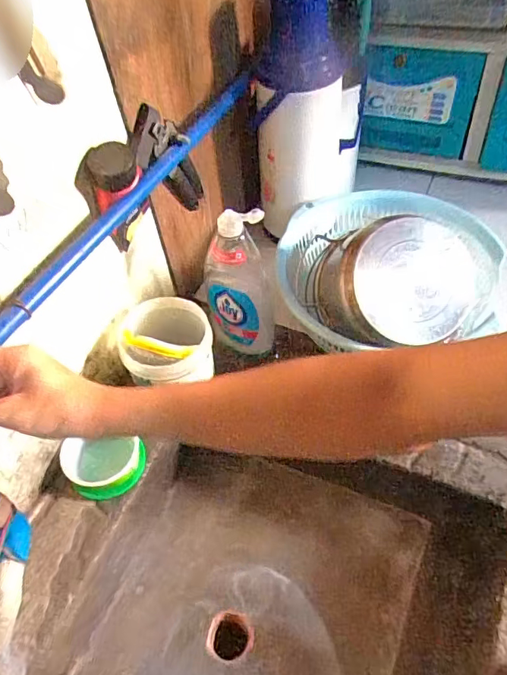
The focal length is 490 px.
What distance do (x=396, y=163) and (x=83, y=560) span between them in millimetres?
910

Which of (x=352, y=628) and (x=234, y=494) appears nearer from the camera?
(x=352, y=628)

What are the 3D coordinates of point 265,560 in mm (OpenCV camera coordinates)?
(17, 318, 696)

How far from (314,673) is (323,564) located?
0.128 metres

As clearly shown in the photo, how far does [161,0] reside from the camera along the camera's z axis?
1.880ft

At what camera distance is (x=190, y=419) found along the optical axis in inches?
14.65

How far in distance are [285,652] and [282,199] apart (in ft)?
2.375

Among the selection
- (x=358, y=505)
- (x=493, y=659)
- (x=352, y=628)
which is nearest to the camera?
(x=493, y=659)

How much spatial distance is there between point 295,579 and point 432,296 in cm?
42.9

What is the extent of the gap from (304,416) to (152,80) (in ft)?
1.533

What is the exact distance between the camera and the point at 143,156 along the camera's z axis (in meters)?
0.586

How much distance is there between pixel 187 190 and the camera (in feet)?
2.384

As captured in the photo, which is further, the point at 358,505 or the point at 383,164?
the point at 383,164

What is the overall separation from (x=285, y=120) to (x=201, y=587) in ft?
2.264

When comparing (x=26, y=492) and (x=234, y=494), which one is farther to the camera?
(x=234, y=494)

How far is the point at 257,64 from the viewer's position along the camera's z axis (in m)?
1.000

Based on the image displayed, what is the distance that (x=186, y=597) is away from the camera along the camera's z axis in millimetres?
672

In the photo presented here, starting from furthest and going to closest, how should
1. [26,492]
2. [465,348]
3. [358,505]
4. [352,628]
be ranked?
[358,505]
[352,628]
[26,492]
[465,348]

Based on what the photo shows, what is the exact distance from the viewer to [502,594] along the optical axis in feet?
1.783

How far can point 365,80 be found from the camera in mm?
862

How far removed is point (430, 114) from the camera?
2.956 feet

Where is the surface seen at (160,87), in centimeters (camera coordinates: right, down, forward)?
(-11.7, -31.5, 61.6)

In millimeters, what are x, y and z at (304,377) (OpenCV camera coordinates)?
(38, 30, 365)
